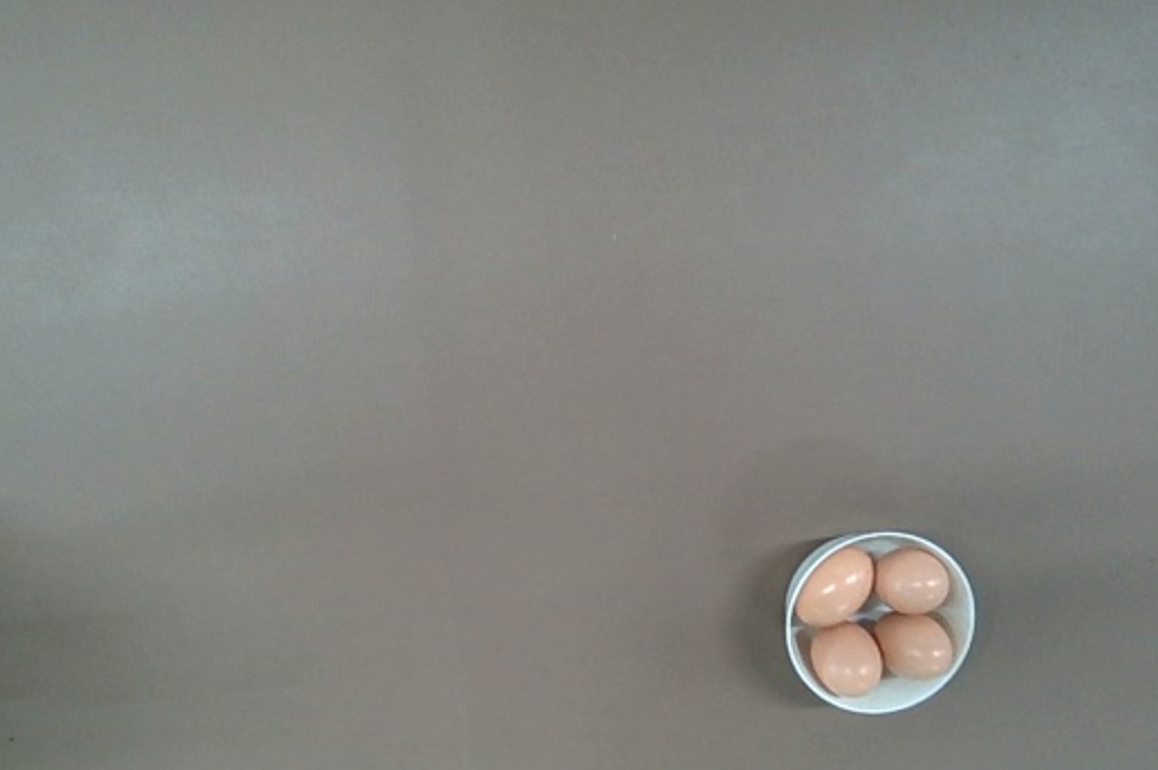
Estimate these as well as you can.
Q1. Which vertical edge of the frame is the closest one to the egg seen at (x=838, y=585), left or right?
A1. right

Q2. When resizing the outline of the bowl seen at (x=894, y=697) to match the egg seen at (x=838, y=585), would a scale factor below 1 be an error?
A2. no

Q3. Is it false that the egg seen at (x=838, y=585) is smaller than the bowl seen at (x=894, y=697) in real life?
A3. no

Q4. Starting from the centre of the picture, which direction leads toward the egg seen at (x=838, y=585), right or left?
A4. right

